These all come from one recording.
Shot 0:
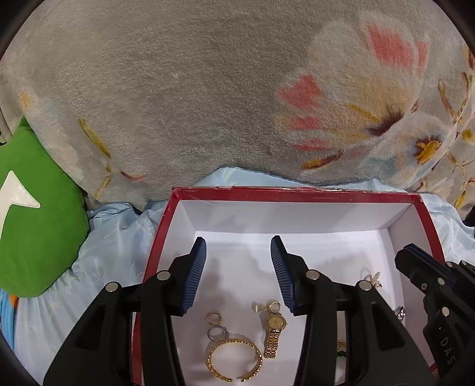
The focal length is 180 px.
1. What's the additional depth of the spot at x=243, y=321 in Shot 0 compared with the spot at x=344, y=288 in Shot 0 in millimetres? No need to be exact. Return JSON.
{"answer_mm": 101}
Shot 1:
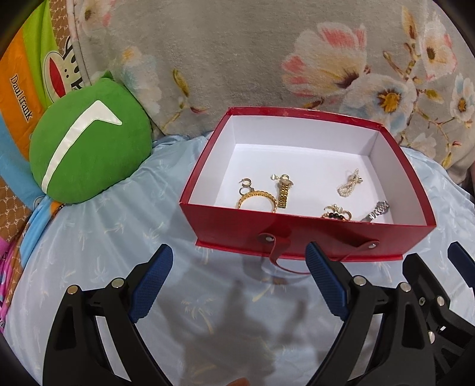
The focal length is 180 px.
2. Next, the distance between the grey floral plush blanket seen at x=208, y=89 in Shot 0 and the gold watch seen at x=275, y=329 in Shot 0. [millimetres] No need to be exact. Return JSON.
{"answer_mm": 252}
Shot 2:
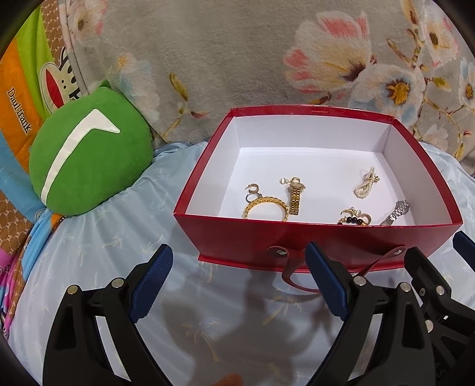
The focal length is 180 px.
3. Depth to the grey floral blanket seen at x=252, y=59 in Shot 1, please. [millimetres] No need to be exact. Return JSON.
{"answer_mm": 288}
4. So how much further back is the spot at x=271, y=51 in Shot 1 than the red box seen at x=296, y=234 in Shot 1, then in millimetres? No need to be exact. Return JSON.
{"answer_mm": 87}
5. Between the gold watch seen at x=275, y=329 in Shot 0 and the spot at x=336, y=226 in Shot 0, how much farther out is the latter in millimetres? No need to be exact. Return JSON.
{"answer_mm": 65}
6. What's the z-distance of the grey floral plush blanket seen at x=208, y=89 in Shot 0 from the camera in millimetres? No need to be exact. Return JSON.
{"answer_mm": 146}
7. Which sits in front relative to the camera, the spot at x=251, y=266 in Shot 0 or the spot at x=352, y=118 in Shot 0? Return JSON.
{"answer": "spot at x=352, y=118 in Shot 0"}
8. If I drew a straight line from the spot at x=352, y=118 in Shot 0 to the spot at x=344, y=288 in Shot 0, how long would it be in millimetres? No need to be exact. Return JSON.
{"answer_mm": 168}
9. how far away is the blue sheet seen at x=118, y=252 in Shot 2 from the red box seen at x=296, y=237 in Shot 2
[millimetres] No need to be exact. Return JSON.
{"answer_mm": 254}
